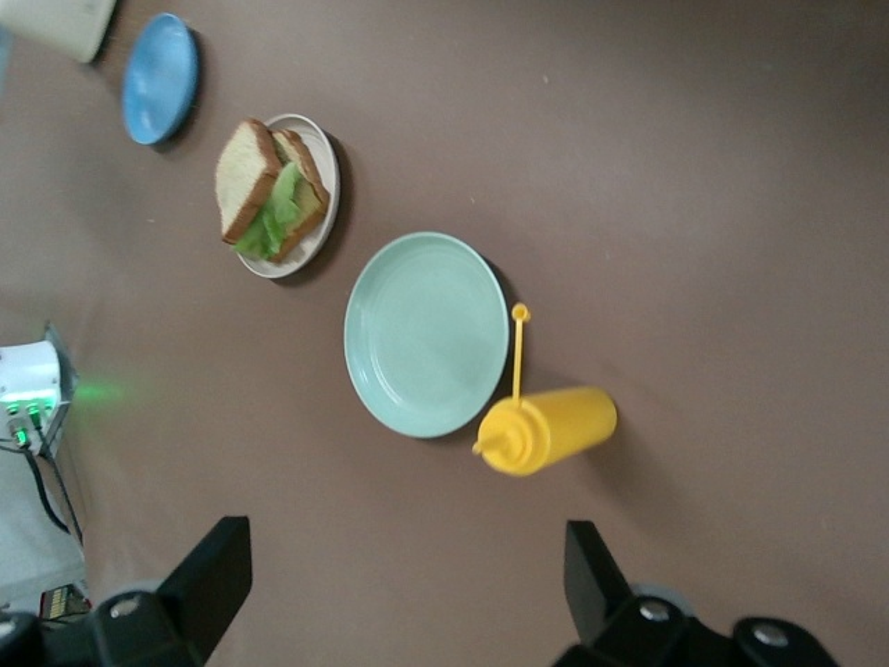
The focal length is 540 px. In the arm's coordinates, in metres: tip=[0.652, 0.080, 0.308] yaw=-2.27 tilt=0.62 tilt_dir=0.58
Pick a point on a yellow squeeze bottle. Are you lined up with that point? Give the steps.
Yellow squeeze bottle: at (529, 431)
Going straight down, the gripper lands at: (653, 427)
Gap right in the image ≈ -0.043 m
Gap up in the image ≈ 0.009 m
Image right, in the arm's axes = (cos(yaw), sin(yaw)) = (cos(-2.27), sin(-2.27)) = (-0.644, -0.765)
Image up, in the arm's axes = (-sin(yaw), cos(yaw)) = (0.765, -0.644)
Move = gap right × image right + gap up × image up = -0.043 × (-0.644, -0.765) + 0.009 × (0.765, -0.644) = (0.035, 0.027) m
Goal = tip + move = (0.652, 0.080) + (0.035, 0.027) = (0.687, 0.107) m
Distance to move = √(0.035² + 0.027²) = 0.044 m
Lined up (within 0.02 m)? 0.044 ≥ 0.02, so no
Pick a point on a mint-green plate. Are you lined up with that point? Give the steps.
Mint-green plate: at (427, 325)
Going straight down, the gripper lands at: (653, 427)
Gap right in the image ≈ -0.214 m
Gap up in the image ≈ 0.090 m
Image right, in the arm's axes = (cos(yaw), sin(yaw)) = (cos(-2.27), sin(-2.27)) = (-0.644, -0.765)
Image up, in the arm's axes = (-sin(yaw), cos(yaw)) = (0.765, -0.644)
Move = gap right × image right + gap up × image up = -0.214 × (-0.644, -0.765) + 0.090 × (0.765, -0.644) = (0.207, 0.106) m
Goal = tip + move = (0.652, 0.080) + (0.207, 0.106) = (0.859, 0.186) m
Distance to move = √(0.207² + 0.106²) = 0.233 m
Lined up (within 0.02 m)? 0.233 ≥ 0.02, so no
